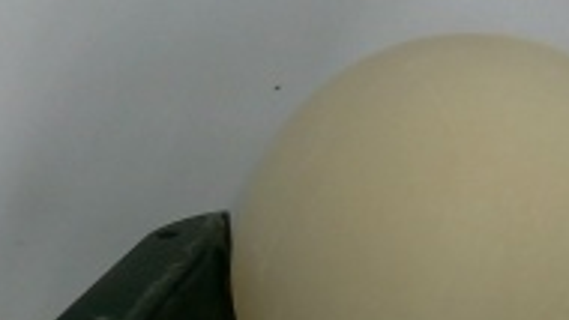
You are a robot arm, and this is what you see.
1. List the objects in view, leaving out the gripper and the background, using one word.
Ball
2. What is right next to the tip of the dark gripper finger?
The large smooth rounded object is right next to the tip of the gripper finger.
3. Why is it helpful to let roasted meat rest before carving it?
Resting lets the juices settle back into the meat, so less is lost when it is cut.
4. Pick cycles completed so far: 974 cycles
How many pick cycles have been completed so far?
974 pick cycles have been completed so far.
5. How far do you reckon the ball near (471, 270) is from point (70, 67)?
From the ball near (471, 270) to point (70, 67) it is 0.094 m.
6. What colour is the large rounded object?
It is a pale cream or beige colour.
